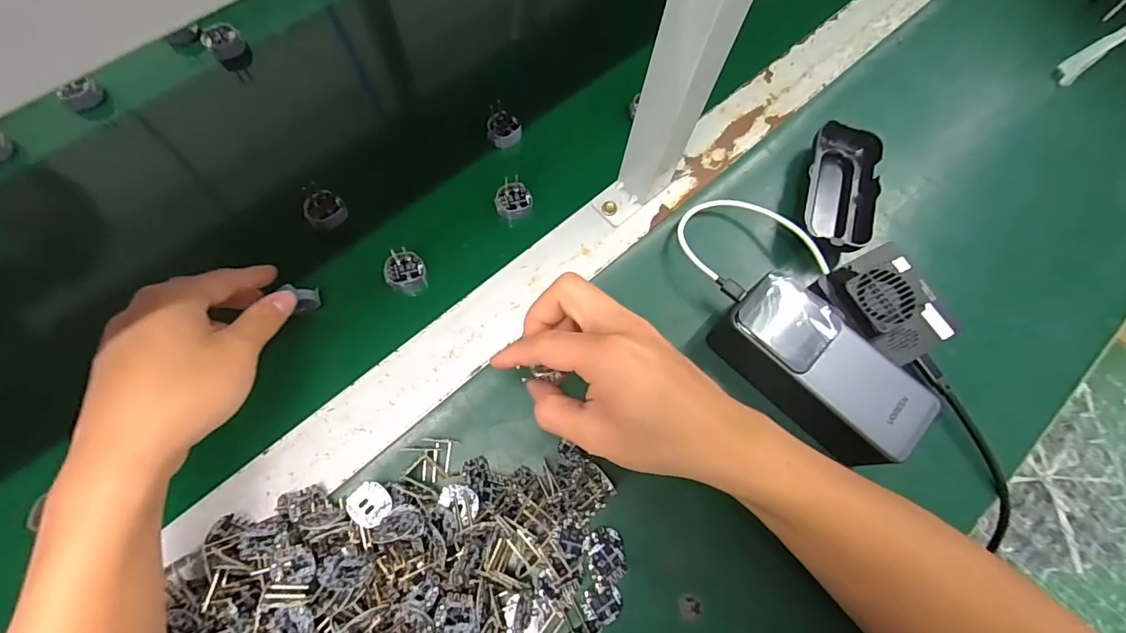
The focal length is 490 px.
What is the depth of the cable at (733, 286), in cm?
36.4
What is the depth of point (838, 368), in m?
0.296
